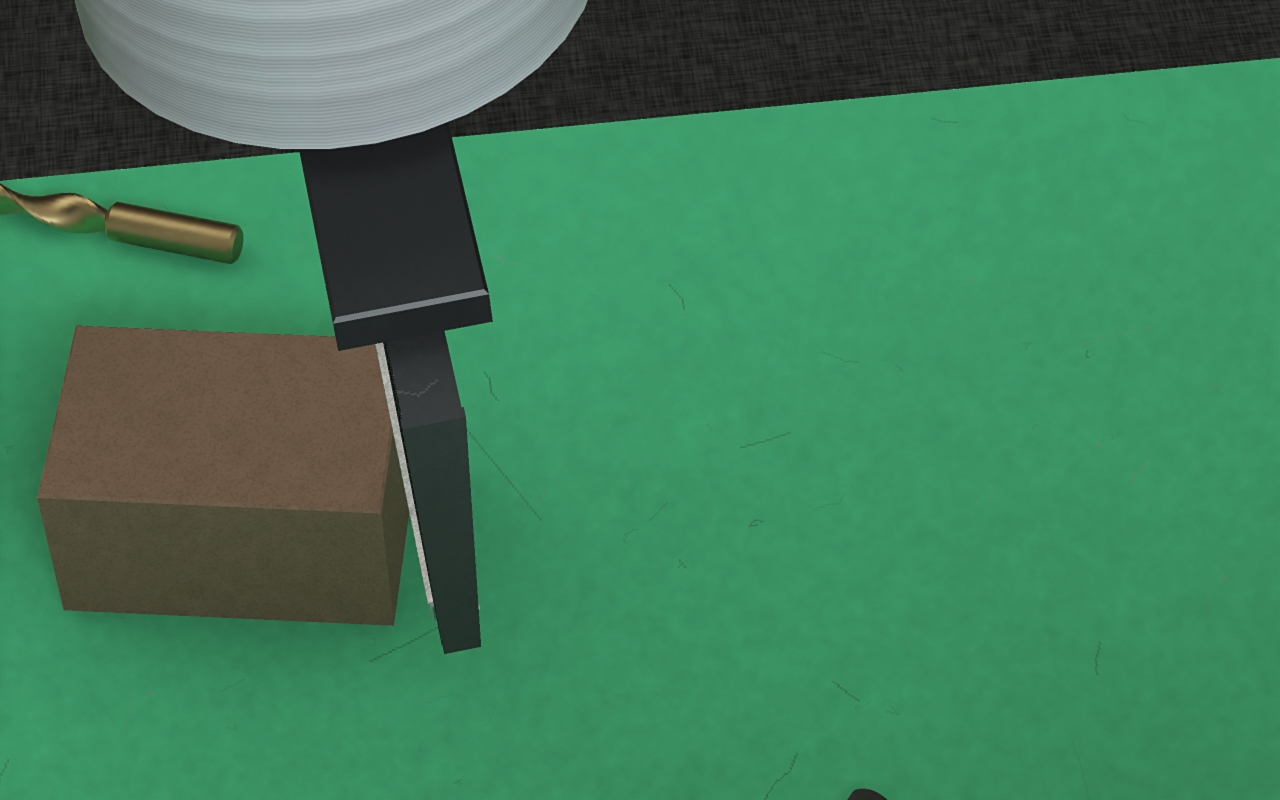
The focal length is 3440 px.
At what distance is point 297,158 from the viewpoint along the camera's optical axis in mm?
1038

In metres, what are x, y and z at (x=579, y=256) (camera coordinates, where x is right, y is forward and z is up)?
(-0.018, 1.011, 0.042)

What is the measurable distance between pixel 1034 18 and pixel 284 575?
143.0 cm

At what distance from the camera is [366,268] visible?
419mm

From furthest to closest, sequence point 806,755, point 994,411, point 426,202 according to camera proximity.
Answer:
point 994,411, point 806,755, point 426,202

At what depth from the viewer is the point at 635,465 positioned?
0.961 meters

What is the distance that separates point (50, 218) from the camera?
101.4 centimetres

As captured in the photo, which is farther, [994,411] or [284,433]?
[994,411]

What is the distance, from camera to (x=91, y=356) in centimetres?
92.1

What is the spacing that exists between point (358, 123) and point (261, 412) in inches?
19.19

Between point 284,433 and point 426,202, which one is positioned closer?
point 426,202

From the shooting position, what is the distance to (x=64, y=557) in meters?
0.911

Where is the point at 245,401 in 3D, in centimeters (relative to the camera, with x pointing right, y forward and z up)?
(-10.4, 91.1, 0.0)

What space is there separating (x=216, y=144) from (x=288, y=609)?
1307mm

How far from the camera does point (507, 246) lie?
101.4 cm

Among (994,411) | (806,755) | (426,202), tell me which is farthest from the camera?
(994,411)

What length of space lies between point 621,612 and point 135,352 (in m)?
0.148

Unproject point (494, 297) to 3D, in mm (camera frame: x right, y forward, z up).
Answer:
(-42, 1001, 30)

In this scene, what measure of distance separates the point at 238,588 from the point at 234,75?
50.6 cm

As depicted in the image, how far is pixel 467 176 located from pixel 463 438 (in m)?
0.620

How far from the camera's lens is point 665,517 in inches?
37.35

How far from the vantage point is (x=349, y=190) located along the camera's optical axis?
1.405 ft

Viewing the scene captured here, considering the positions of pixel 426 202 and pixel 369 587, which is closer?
pixel 426 202
